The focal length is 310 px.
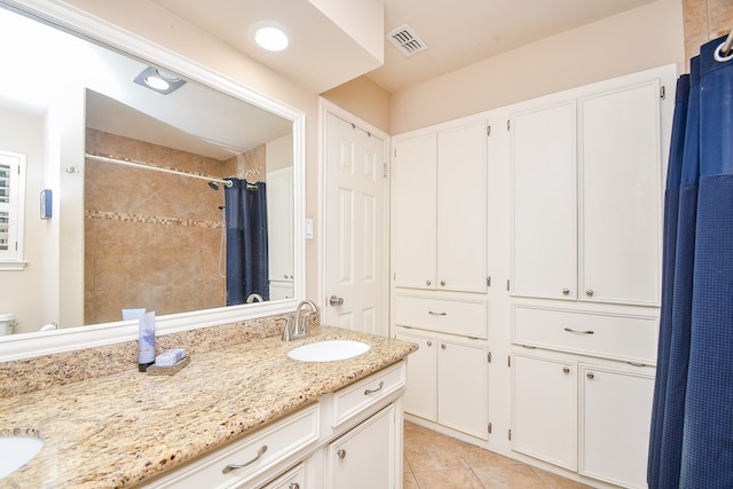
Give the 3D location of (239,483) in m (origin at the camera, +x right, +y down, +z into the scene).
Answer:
(-0.32, 0.61, 0.79)

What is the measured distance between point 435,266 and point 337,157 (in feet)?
3.42

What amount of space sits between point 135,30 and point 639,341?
104 inches

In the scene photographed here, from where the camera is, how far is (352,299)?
84.4 inches

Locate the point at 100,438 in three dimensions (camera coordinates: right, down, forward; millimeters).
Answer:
(-594, 432, 693)

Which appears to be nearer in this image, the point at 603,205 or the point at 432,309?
the point at 603,205

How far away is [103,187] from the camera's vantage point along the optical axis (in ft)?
3.67

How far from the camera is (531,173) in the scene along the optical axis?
1.91m

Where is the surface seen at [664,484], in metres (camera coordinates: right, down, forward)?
(1.14, 0.92, 1.18)

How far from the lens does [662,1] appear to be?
5.29ft

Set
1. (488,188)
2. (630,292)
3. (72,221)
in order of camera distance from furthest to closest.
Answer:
(488,188) → (630,292) → (72,221)

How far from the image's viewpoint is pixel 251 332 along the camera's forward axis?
1483mm

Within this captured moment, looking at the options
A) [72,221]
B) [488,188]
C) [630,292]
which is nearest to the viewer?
[72,221]

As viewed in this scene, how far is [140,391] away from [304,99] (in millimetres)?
1592

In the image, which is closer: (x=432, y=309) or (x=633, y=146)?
(x=633, y=146)

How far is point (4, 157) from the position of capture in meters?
0.90

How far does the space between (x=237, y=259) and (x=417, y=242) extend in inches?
53.1

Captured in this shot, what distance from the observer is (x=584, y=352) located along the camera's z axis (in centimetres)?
172

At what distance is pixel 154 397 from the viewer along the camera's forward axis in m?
0.89

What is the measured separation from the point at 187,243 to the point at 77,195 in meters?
0.39

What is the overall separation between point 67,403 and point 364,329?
1626mm

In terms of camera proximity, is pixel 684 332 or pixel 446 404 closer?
pixel 684 332

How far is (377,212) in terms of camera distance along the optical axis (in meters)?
2.40
